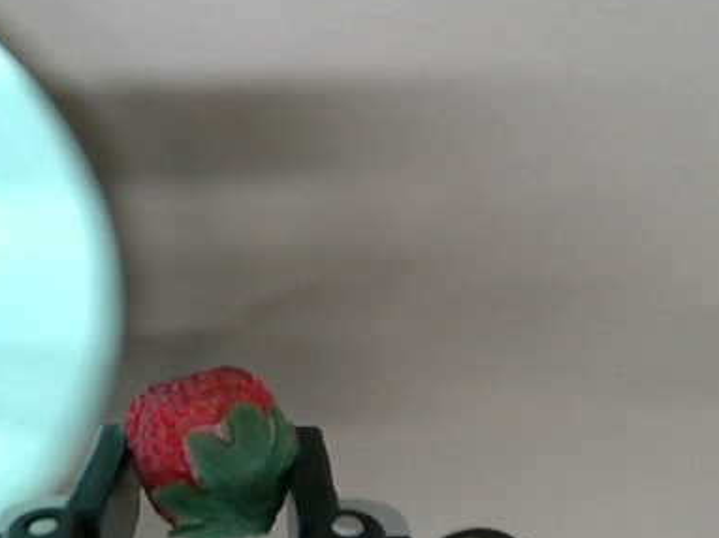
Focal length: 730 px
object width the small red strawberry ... 3.0 cm
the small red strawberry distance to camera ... 13.2 cm
